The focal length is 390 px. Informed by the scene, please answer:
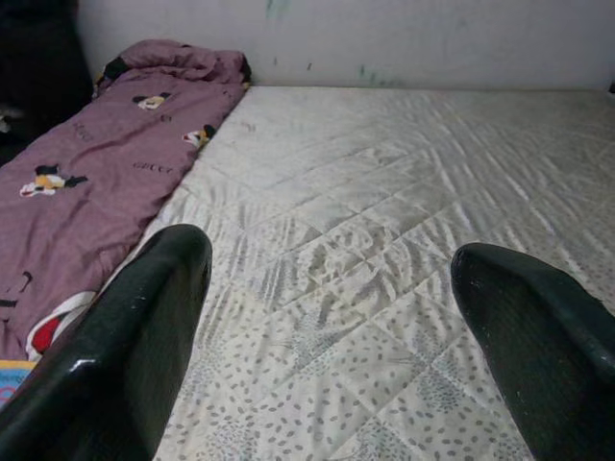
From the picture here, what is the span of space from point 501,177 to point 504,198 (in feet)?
0.300

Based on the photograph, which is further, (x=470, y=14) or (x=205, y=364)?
(x=470, y=14)

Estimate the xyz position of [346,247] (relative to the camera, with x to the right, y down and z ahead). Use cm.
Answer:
(6.1, 2.8, 66.8)

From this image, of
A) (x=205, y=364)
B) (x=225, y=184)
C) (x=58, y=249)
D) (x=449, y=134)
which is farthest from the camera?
(x=449, y=134)

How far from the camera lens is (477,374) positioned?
473mm

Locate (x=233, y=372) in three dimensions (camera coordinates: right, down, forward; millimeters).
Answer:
(-93, 173, 480)

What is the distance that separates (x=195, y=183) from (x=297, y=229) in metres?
0.278

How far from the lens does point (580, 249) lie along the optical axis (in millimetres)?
666

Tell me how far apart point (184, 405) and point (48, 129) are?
1144 mm

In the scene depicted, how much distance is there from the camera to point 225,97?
1.178 meters

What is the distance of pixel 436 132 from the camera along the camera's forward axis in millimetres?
1055

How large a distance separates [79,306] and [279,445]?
33.6 cm

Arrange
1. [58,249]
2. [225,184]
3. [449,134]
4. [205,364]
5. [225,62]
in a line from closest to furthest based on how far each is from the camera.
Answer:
1. [205,364]
2. [58,249]
3. [225,184]
4. [449,134]
5. [225,62]

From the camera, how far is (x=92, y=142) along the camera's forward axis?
94.4 centimetres

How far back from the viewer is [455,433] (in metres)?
0.417

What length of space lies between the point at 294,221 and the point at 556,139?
774 millimetres

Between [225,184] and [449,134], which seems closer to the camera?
[225,184]

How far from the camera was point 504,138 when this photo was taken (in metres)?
1.024

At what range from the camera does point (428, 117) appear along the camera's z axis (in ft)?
3.735

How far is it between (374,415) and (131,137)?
859 millimetres

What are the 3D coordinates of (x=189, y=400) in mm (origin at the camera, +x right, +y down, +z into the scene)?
(-139, 196, 451)

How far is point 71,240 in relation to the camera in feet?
2.131
